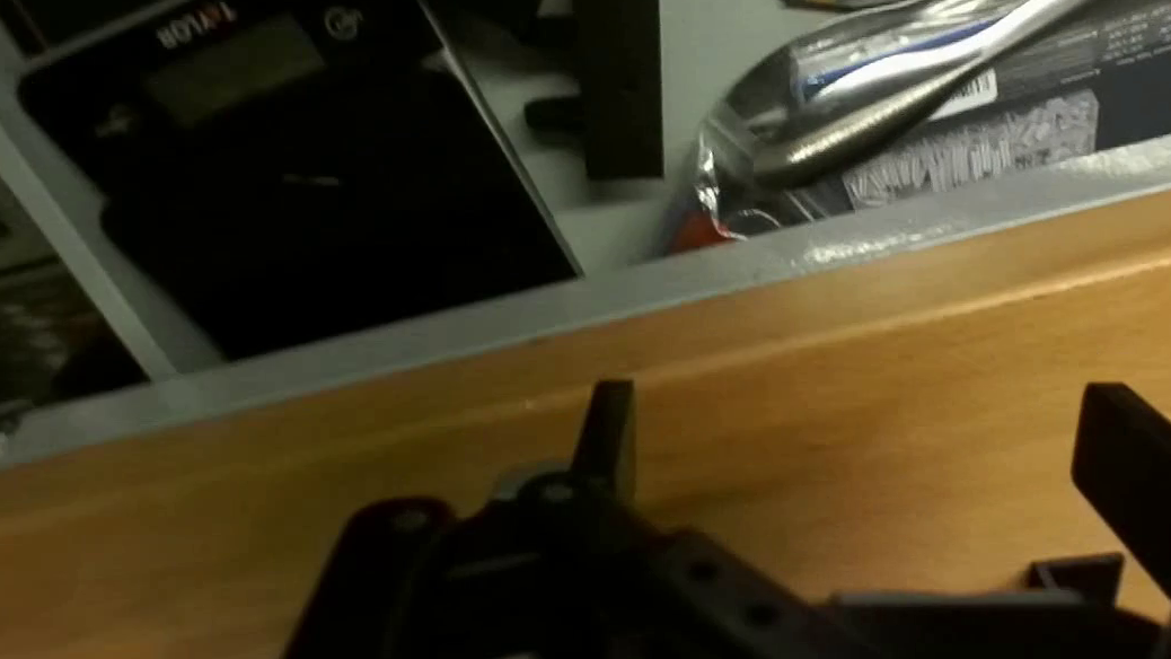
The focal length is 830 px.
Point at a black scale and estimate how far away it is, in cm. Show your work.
Location: (260, 112)
Opposite edges: (136, 266), (466, 76)
Apparent size = sqrt((466 - 136)^2 + (266 - 76)^2) = 381 px
Actual size: about 15.5 cm
Depth = focal length * actual size / apparent size = 830 * 15.5 / 381 = 33.8 cm
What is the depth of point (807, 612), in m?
0.085
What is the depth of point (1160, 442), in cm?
13.2
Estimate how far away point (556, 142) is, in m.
0.359
